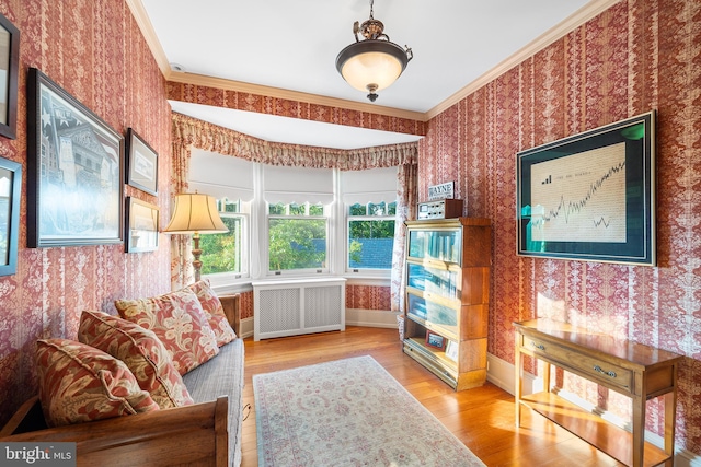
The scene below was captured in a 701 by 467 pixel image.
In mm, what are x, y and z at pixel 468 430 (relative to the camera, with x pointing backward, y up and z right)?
(-1981, -1321, 789)

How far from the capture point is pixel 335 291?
393cm

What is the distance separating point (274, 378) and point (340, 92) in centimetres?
282

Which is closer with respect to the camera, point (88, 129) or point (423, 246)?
point (88, 129)

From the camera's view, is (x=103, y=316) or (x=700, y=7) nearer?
(x=103, y=316)

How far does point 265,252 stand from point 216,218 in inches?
57.0

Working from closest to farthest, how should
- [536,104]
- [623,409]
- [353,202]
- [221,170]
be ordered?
[623,409], [536,104], [221,170], [353,202]

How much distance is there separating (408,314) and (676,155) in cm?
241

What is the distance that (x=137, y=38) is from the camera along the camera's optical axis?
194 cm

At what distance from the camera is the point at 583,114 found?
198 cm

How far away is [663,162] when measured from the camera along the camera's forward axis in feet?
5.23

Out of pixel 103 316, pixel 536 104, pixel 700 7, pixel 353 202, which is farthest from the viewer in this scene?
pixel 353 202

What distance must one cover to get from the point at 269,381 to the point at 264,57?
9.01 ft

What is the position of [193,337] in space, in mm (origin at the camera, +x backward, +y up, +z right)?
(-1741, -612, -925)

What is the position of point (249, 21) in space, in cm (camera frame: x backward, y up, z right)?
(-201, 144, -69)

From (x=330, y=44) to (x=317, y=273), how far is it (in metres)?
2.85

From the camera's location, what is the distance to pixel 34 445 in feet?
2.42

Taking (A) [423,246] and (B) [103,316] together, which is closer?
(B) [103,316]

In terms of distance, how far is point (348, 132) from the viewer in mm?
3508

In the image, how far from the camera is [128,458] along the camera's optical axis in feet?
2.59

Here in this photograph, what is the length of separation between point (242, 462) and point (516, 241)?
2.46 m

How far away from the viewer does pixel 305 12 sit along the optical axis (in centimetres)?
193

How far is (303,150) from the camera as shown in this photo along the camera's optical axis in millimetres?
4004
